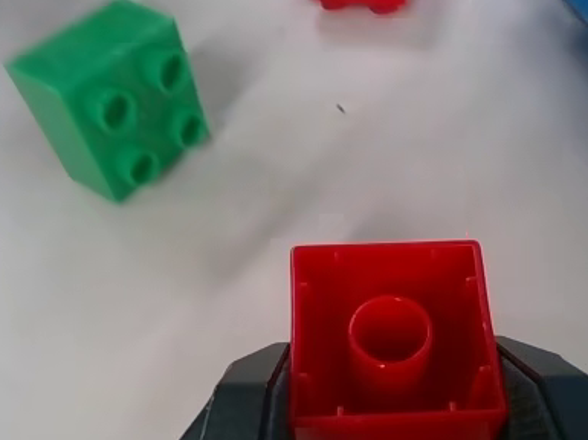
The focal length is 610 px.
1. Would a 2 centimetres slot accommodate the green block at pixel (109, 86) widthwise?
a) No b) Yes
a
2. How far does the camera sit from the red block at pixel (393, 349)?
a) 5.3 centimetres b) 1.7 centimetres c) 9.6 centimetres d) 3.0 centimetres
c
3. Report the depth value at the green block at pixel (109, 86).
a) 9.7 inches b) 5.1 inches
b
